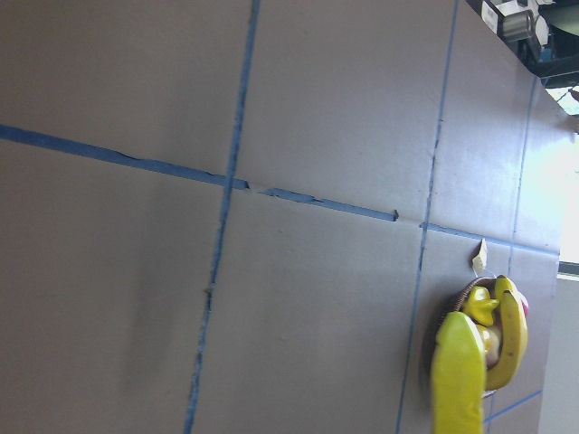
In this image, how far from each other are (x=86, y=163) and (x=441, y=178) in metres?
0.57

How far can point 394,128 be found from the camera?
61.2cm

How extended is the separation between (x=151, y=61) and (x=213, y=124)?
7.7cm

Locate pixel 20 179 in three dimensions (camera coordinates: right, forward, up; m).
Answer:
(-0.191, 0.297, 0.028)

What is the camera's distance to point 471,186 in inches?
31.46

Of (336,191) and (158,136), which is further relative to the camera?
(336,191)

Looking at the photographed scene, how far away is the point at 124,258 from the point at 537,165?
104.7cm

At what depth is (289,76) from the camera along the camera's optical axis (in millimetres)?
466

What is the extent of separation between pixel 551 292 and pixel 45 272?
130.5 cm

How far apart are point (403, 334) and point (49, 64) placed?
0.58 m

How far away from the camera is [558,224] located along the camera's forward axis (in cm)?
121.1

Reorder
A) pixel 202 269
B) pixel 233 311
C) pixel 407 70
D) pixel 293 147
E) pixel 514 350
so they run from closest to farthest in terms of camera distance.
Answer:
pixel 202 269 → pixel 233 311 → pixel 293 147 → pixel 407 70 → pixel 514 350

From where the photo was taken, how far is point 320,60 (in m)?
0.50

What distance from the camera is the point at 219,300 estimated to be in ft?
1.38

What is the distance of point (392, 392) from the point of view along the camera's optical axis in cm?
65.2

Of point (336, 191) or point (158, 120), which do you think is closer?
point (158, 120)

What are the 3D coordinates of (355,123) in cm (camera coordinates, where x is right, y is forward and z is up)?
(8.6, 55.0, 12.5)

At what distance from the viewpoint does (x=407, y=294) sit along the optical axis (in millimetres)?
665

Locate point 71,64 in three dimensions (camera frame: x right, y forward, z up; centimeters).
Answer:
(-16.4, 31.5, 11.6)

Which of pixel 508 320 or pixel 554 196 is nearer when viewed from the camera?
pixel 508 320

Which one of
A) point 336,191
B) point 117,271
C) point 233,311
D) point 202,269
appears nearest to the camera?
point 117,271

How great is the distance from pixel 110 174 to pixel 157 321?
0.14 metres

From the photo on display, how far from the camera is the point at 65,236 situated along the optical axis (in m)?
0.32
